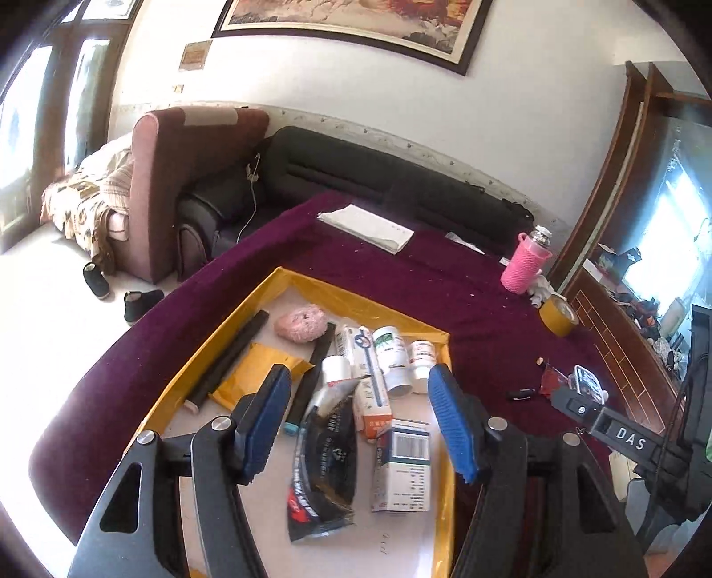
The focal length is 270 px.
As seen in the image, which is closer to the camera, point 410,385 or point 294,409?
point 294,409

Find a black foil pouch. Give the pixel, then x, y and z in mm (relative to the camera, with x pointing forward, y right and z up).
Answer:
[325,463], at (159, -21, -108)

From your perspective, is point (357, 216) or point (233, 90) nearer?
point (357, 216)

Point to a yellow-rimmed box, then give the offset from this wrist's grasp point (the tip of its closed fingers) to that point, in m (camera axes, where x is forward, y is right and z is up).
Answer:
[356,303], offset (0.192, 0.000, 0.033)

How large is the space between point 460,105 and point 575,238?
112.5cm

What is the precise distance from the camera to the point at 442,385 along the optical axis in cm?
10.1

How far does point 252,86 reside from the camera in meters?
1.35

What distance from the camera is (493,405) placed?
0.980ft

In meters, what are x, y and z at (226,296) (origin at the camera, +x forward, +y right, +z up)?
(0.296, -0.153, 0.006)

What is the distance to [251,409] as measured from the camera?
8.2 cm

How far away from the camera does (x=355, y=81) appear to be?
1.30m

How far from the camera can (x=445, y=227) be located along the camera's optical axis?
1459mm

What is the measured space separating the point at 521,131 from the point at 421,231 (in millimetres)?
1377

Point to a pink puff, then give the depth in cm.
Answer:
(299, 324), 27.4 cm

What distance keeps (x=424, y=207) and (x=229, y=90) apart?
1640 mm

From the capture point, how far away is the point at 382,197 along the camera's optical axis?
1.44m

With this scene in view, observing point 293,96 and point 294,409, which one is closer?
point 294,409

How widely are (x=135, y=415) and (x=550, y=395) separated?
0.52m

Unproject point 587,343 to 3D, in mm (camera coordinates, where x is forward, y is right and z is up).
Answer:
(545, 634, -117)

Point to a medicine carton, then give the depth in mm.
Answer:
(403, 468), 171 mm

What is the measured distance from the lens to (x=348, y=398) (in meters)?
0.20

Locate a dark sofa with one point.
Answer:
[356,173]
